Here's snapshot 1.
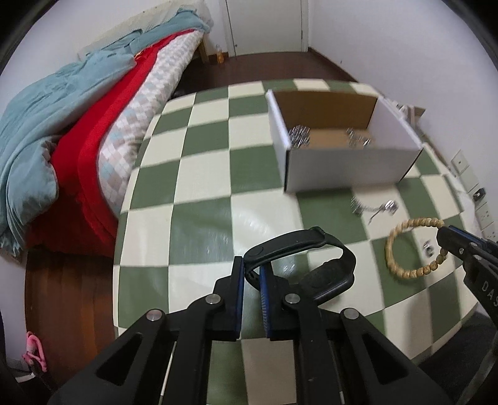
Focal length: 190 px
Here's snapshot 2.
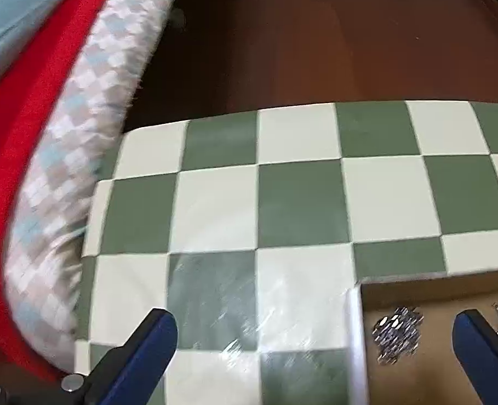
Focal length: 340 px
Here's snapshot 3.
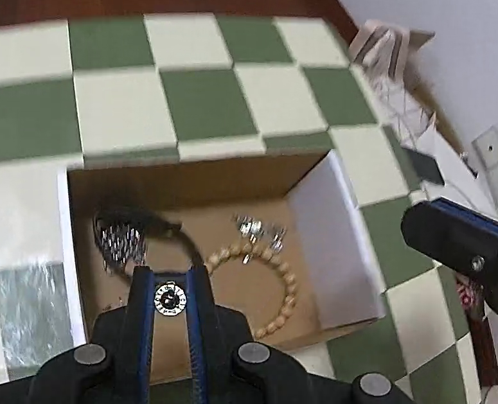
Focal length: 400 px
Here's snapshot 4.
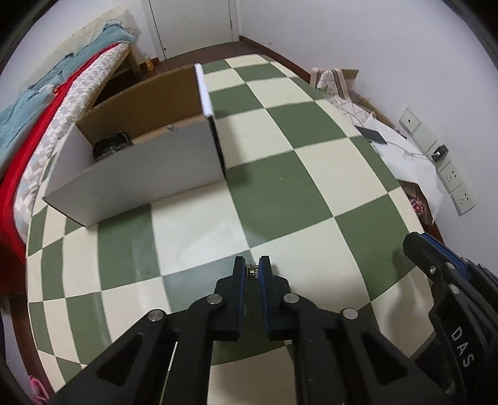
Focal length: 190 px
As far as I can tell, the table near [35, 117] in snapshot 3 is 26.6 centimetres from the camera.
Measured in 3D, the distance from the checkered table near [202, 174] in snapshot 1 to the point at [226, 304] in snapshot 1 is 19.6 centimetres.
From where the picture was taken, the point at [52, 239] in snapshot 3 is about 24.0 centimetres away.
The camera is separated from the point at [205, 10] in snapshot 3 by 101.6 centimetres.
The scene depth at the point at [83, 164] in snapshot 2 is 36.1 centimetres.
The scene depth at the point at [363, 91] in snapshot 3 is 41.4 centimetres.
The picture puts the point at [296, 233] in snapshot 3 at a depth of 31.0 centimetres.
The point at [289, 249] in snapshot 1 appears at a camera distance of 11.4 centimetres.
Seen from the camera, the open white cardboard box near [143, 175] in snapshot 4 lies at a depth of 13.0 centimetres.
